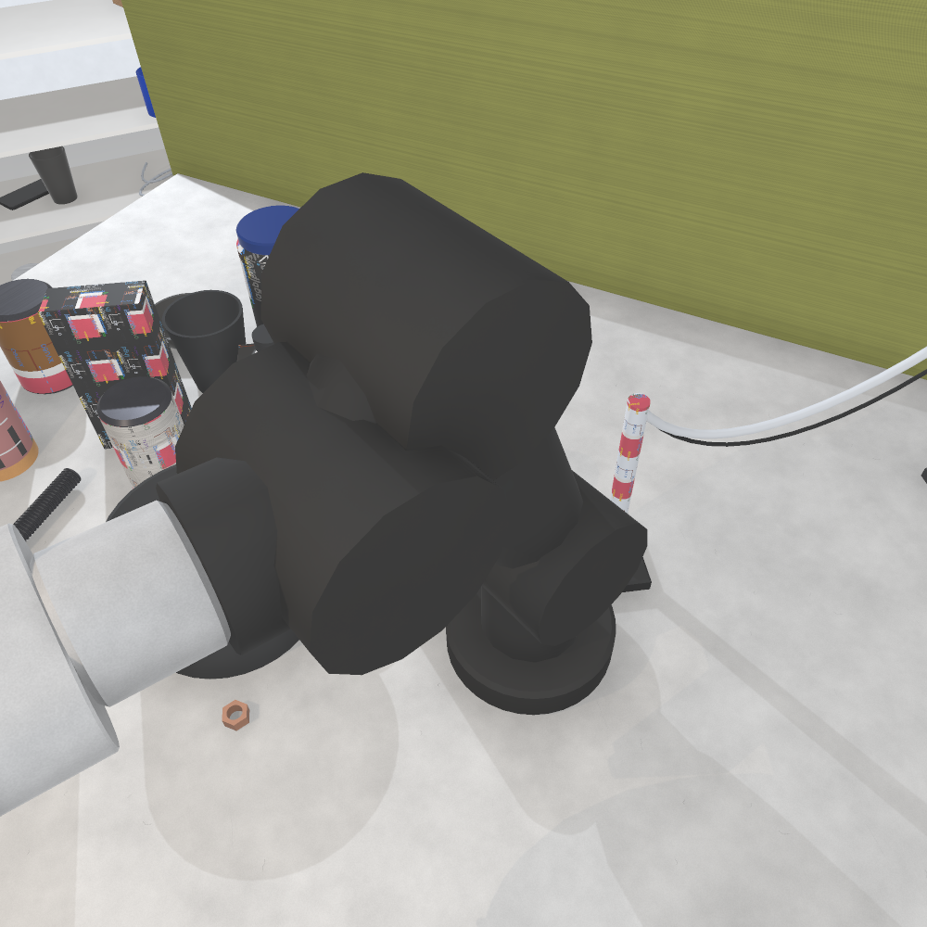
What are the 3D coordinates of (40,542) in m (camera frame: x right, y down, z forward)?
(-0.405, 0.076, 0.777)

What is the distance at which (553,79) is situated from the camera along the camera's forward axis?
0.887 metres

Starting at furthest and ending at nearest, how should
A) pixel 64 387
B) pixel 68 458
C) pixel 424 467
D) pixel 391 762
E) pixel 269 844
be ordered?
pixel 64 387 → pixel 68 458 → pixel 391 762 → pixel 269 844 → pixel 424 467

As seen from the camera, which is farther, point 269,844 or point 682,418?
point 682,418

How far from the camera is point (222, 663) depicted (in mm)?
657

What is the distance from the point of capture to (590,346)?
1.235ft

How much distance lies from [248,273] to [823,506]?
64.6 centimetres

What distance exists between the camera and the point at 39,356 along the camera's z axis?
882mm

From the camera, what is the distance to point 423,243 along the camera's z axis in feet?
1.111

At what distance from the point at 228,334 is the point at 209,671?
1.187 feet

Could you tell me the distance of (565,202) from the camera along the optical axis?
981mm

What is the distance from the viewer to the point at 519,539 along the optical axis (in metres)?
0.497

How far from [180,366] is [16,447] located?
0.203 meters

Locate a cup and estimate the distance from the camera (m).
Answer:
[202,321], 0.912 m

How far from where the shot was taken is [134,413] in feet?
2.359

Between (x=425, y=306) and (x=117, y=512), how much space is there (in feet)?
1.525

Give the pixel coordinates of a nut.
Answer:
(231, 710)

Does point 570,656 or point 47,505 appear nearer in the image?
point 570,656

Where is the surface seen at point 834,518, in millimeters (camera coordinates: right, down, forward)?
(357, 53, 780)
